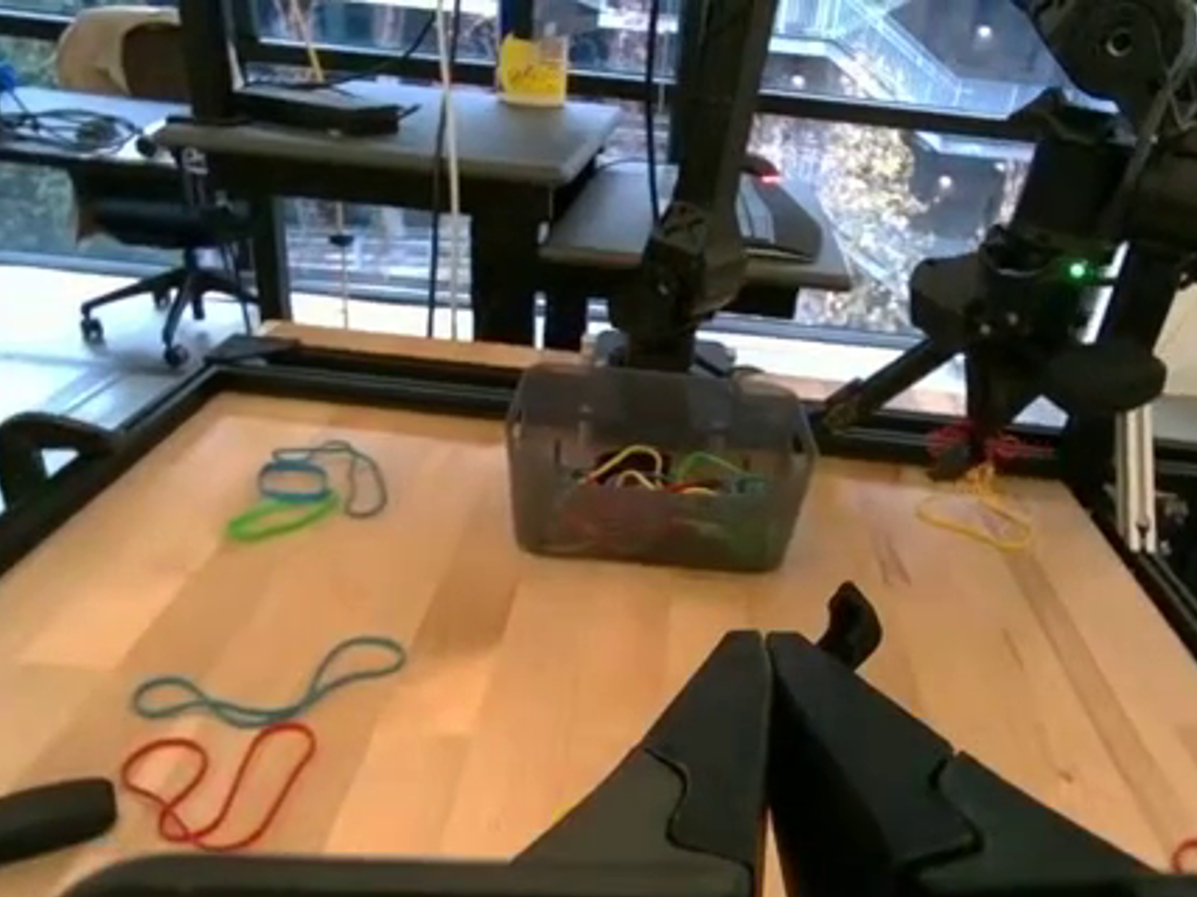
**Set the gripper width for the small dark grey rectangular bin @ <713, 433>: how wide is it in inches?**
7.3 inches

